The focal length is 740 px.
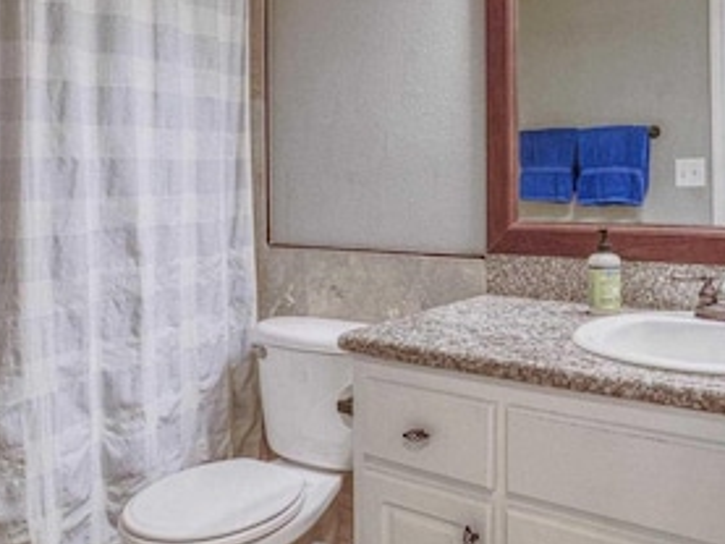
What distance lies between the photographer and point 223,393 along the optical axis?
2.27 metres

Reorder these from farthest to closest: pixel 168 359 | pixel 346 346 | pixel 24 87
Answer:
pixel 168 359
pixel 24 87
pixel 346 346

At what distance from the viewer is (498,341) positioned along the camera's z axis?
134 centimetres

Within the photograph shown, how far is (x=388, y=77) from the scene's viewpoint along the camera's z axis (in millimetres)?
1959

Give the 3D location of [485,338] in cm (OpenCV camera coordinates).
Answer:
(23, 12, 136)

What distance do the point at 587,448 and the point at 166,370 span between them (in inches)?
50.3

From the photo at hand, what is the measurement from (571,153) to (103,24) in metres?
1.20

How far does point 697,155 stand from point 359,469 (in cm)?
94

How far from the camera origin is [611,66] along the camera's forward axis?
159 centimetres

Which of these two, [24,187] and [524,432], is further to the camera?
[24,187]

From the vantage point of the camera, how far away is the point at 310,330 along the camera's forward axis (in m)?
2.03

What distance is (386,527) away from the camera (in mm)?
1439

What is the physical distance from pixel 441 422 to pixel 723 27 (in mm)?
995

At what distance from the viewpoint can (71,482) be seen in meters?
1.93

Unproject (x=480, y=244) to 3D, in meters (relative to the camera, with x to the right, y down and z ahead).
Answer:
(0.30, -0.07, 1.84)

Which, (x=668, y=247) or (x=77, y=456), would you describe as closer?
(x=668, y=247)

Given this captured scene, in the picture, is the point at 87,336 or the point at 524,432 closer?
the point at 524,432

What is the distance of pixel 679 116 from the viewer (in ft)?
5.01

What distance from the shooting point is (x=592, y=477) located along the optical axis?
3.79 ft

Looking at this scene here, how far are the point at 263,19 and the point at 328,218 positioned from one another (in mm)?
655

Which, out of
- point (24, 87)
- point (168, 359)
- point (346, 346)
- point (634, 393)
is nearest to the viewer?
point (634, 393)

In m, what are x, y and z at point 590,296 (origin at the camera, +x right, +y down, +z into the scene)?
(0.49, 0.05, 1.56)

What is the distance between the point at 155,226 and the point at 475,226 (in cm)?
84
